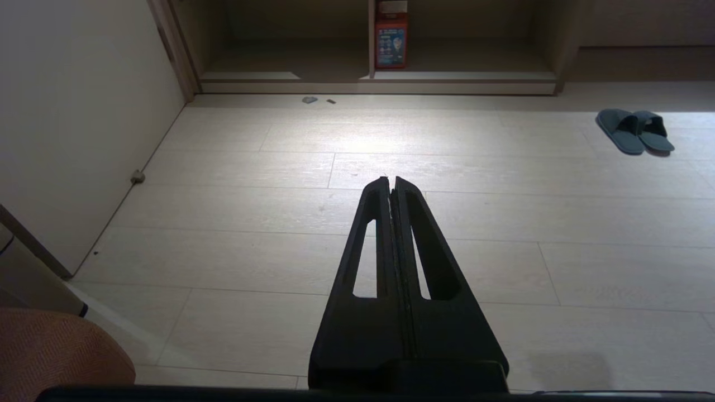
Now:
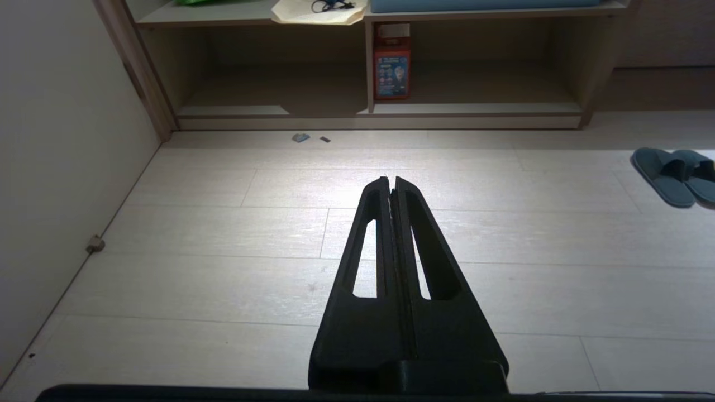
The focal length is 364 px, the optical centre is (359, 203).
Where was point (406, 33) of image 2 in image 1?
[404, 10]
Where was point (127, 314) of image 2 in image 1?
[169, 227]
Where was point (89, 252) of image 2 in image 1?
[133, 183]
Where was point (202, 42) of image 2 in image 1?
[221, 17]
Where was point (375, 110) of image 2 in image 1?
[376, 76]
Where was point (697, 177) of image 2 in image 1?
[649, 131]
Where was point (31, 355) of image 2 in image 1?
[95, 252]
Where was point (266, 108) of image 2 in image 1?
[279, 74]
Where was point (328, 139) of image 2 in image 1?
[334, 101]
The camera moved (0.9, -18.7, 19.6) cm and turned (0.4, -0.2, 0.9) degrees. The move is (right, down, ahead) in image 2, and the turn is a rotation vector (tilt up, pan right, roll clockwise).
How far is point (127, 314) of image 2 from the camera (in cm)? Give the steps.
Match in image 1: (169, 227)
Lens distortion: small
Corrected for the turn = (169, 227) rotated by (-0.4, 0.2, -0.9) degrees = (171, 232)
Disparity in y = 232 - 314 = -82 px
Pixels from centre = 232 - 203 = 29 px
Depth = (focal length · move down - pixels from centre · move ahead) / disparity = (364 · (-18.7) - 29 · 19.6) / (-82) = (-6806.8 - 568.4) / (-82) = -7375.2 / (-82) = 89.9 cm
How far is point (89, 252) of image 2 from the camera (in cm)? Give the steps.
Match in image 1: (133, 183)
Lens distortion: small
Corrected for the turn = (133, 183) rotated by (-0.4, 0.2, -0.9) degrees = (135, 189)
Disparity in y = 189 - 252 = -63 px
Pixels from centre = 189 - 203 = -14 px
Depth = (focal length · move down - pixels from centre · move ahead) / disparity = (364 · (-18.7) - (-14) · 19.6) / (-63) = (-6806.8 - (-274.4)) / (-63) = -6532.4 / (-63) = 103.7 cm
